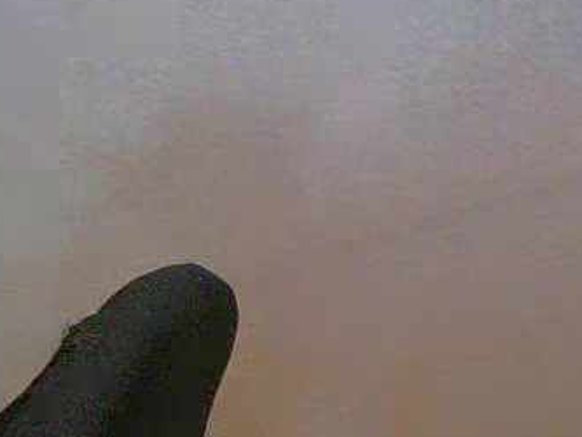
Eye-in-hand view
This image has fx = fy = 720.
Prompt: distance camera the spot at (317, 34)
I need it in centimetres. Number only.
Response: 24.0

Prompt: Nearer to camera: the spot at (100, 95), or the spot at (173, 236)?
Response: spot at (100, 95)

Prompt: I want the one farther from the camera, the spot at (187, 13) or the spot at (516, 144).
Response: spot at (516, 144)

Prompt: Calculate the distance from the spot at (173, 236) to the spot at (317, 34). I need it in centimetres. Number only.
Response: 10.0

